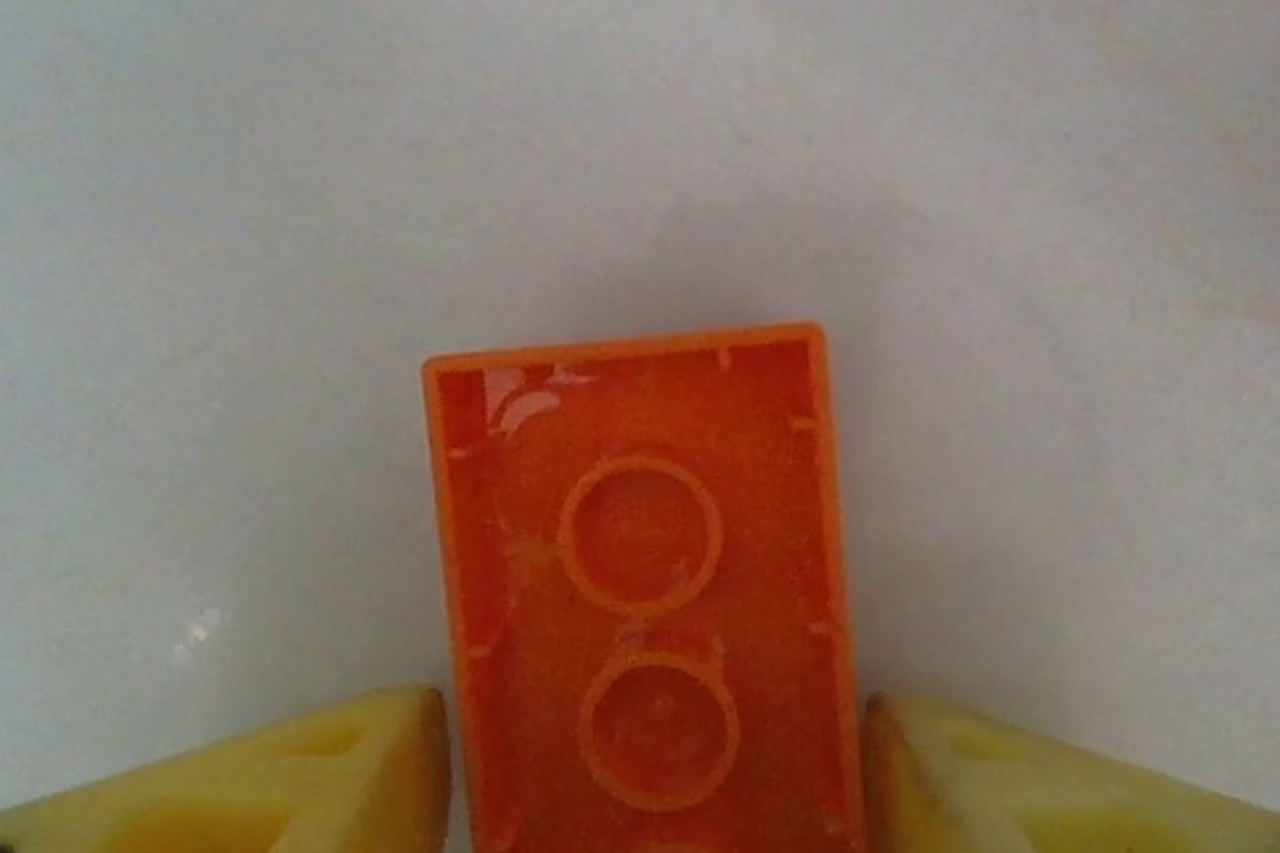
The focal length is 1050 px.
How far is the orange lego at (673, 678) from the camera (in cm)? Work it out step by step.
Real size ≈ 3.0 cm
Opposite edges: (463, 698), (848, 662)
Apparent size = √((848 − 463)² + (698 − 662)²) = 387 px
Depth = focal length × real size ÷ apparent size = 1050 × 3.0 ÷ 387 = 8.1 cm
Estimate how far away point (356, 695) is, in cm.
9.8
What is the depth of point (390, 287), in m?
0.096
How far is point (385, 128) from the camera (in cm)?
9.5
